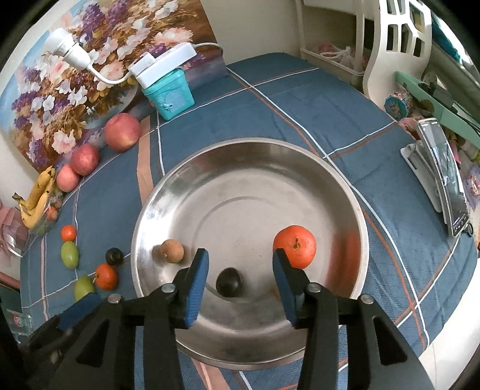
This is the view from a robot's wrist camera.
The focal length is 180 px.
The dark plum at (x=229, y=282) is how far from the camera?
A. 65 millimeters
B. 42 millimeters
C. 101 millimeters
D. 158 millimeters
D
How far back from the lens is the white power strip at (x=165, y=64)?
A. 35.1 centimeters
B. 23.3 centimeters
B
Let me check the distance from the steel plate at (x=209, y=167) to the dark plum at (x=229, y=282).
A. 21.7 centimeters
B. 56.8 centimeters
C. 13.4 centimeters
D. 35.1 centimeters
C
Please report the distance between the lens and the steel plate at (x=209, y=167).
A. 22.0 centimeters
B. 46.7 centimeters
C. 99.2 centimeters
A
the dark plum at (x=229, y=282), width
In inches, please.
1.0 inches
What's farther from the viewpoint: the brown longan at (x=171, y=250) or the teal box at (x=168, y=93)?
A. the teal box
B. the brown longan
A
